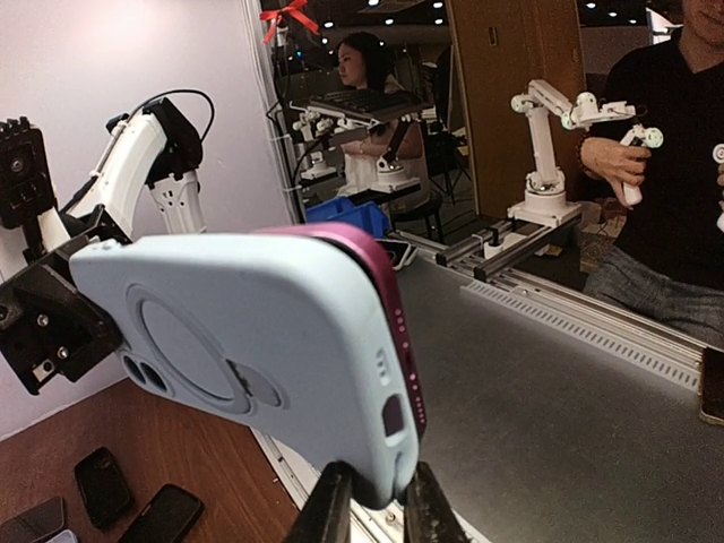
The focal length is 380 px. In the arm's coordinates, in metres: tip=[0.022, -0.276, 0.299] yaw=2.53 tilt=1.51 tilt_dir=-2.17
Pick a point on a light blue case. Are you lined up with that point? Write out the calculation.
Light blue case: pixel (260, 333)
Going straight down, the gripper lands at: (376, 481)
Offset right in the image ≈ -0.014 m
Offset up in the image ≈ 0.004 m
Image right, in the arm's axes = (cos(yaw), sin(yaw)) = (cos(2.53), sin(2.53)) = (-0.819, 0.574)
Image up, in the arm's axes = (-sin(yaw), cos(yaw)) = (-0.574, -0.819)
Move = offset right · image right + offset up · image up = -0.014 · (-0.819, 0.574) + 0.004 · (-0.574, -0.819) = (0.009, -0.011) m
New position = tip + move = (0.022, -0.276) + (0.009, -0.011) = (0.031, -0.287) m
Distance to move = √(0.009² + (-0.011)²) = 0.014 m
Lined up (within 0.02 m)? 0.014 < 0.02, so yes
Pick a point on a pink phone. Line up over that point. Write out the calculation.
Pink phone: pixel (347, 238)
Going straight down, the gripper lands at: (376, 481)
Offset right in the image ≈ 0.008 m, ignoring height (the point only appears left of the landing spot because of the viewpoint)
Offset up in the image ≈ 0.009 m
Image right, in the arm's axes = (cos(yaw), sin(yaw)) = (cos(2.53), sin(2.53)) = (-0.819, 0.574)
Image up, in the arm's axes = (-sin(yaw), cos(yaw)) = (-0.574, -0.819)
Move = offset right · image right + offset up · image up = 0.008 · (-0.819, 0.574) + 0.009 · (-0.574, -0.819) = (-0.012, -0.003) m
New position = tip + move = (0.022, -0.276) + (-0.012, -0.003) = (0.010, -0.279) m
Distance to move = √((-0.012)² + (-0.003)²) = 0.012 m
Already lined up (within 0.02 m)? 0.012 < 0.02, so yes
